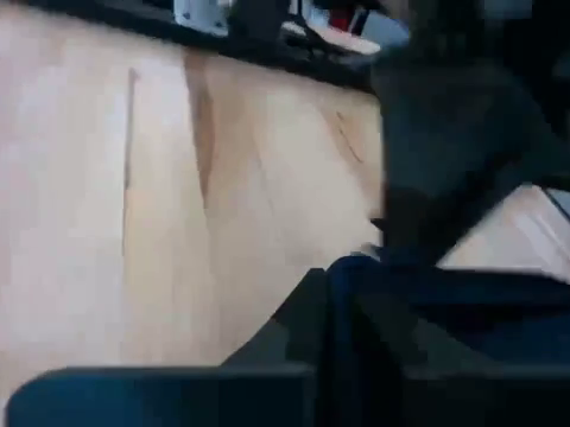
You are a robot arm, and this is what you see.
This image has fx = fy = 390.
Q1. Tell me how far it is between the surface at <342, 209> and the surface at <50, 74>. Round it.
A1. 24 centimeters

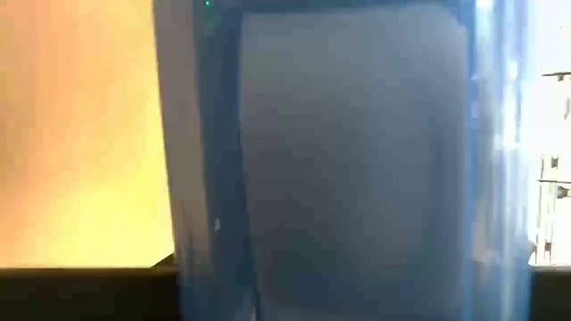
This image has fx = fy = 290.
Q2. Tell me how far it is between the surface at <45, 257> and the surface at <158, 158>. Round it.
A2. 8 centimeters

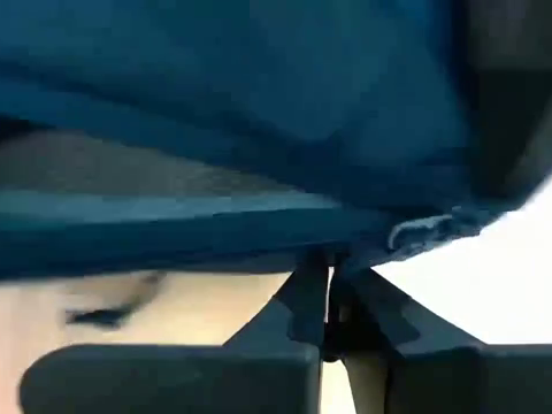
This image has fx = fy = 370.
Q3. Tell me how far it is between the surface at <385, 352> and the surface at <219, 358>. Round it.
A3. 4 centimeters

